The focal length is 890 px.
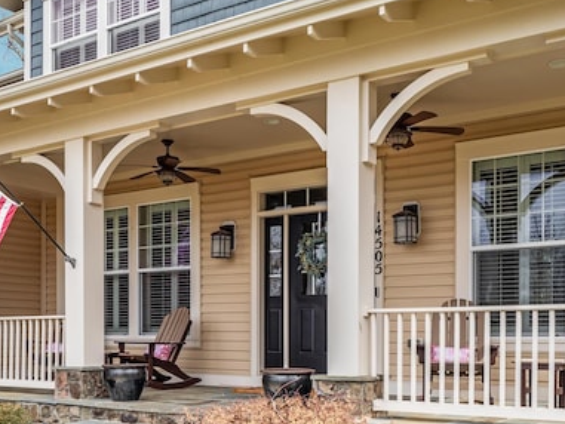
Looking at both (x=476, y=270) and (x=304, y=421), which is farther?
(x=476, y=270)

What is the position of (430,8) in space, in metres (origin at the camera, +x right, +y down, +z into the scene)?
(1.06, -1.46, 6.28)

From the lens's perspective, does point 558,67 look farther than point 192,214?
No

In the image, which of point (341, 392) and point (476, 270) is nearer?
point (341, 392)

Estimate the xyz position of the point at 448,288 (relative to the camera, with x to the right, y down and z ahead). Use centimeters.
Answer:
(153, 70, 823)

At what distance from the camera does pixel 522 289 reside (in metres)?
7.76

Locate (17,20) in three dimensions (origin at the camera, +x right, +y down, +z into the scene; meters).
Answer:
(-3.64, -2.63, 12.04)

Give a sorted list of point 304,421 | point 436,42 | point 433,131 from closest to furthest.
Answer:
1. point 304,421
2. point 436,42
3. point 433,131

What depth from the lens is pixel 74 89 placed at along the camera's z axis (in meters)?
8.20

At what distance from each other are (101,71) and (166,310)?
3.73m

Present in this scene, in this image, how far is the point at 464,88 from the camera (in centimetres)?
735

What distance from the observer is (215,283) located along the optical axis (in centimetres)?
1023

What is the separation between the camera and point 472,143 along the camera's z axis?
8121 mm

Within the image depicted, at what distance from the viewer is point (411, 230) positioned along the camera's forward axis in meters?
8.41

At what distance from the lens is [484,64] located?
6.26 metres

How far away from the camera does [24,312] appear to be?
12292 millimetres

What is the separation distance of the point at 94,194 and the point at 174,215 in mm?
2254

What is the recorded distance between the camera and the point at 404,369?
8382 millimetres

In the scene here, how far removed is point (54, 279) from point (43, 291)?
23 centimetres

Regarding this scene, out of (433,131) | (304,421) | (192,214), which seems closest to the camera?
(304,421)

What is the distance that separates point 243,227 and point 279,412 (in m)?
5.21

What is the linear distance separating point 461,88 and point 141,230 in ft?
16.8

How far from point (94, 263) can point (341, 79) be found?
128 inches
